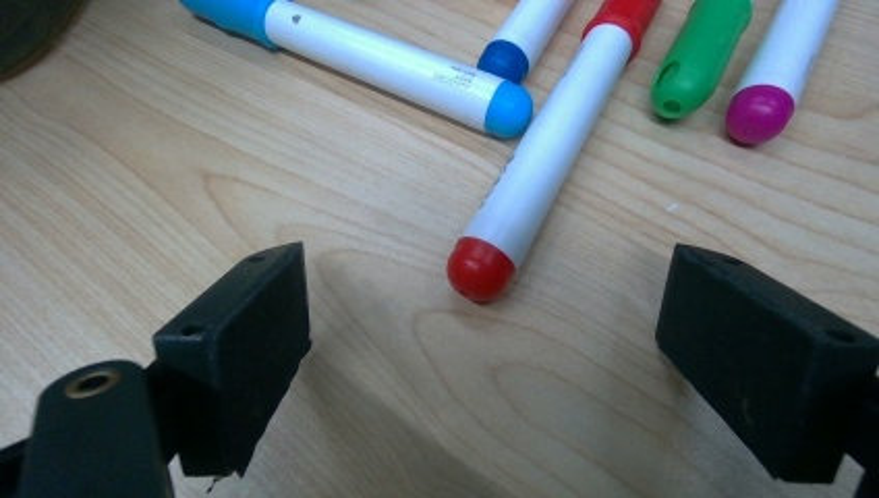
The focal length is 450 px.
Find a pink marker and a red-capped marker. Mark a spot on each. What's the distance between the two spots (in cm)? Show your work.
Pink marker: at (763, 100), depth: about 11.7 cm
Red-capped marker: at (486, 258), depth: about 9.9 cm
Offset in the image plane: about 8.5 cm
Depth offset = 11.7 - 9.9 = 1.8 cm
Distance = sqrt(offset in the image plane^2 + depth offset^2) = sqrt(8.5^2 + 1.8^2) = 8.7 cm
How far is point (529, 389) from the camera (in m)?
0.10
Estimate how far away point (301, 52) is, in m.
0.14
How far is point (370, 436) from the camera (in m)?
0.10
